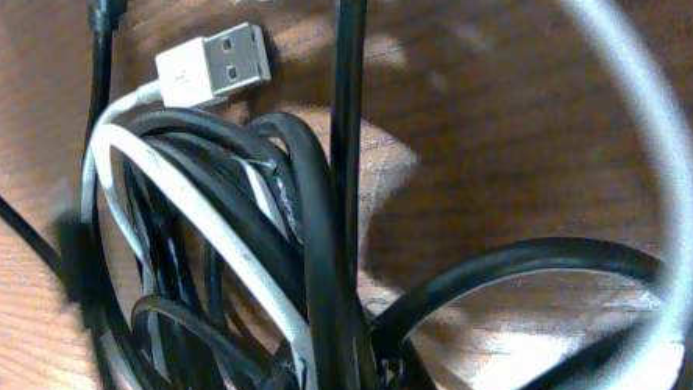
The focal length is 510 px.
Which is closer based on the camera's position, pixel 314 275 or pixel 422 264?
pixel 314 275

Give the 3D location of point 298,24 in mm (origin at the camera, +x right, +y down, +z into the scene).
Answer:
(-9, -33, 99)

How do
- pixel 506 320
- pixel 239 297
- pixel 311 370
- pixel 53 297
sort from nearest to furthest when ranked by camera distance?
pixel 311 370
pixel 506 320
pixel 239 297
pixel 53 297

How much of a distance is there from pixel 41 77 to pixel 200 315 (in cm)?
9.3

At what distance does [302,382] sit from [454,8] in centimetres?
6.3

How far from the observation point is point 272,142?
93 millimetres

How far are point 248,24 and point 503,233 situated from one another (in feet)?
0.214

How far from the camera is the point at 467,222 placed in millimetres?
94

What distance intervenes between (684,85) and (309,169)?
5.4 centimetres

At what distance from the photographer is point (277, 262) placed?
0.080 metres

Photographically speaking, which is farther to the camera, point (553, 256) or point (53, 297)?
point (53, 297)

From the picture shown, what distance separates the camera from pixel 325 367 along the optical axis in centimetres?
7.0

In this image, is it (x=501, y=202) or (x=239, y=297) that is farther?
(x=239, y=297)

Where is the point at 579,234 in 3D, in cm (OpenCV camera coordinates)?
(3.8, 0.7, 8.4)

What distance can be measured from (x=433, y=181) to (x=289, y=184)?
2.7 cm

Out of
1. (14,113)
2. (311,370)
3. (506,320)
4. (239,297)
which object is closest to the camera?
(311,370)

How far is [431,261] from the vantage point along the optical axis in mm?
101

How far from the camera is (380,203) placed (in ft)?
0.337

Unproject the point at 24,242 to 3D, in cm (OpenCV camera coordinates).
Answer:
(-13.5, 2.0, 20.6)

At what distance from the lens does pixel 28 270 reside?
0.702ft

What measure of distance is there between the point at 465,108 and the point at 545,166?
0.053 ft

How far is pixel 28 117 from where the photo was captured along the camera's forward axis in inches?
6.66

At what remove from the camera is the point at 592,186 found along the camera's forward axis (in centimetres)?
8.0
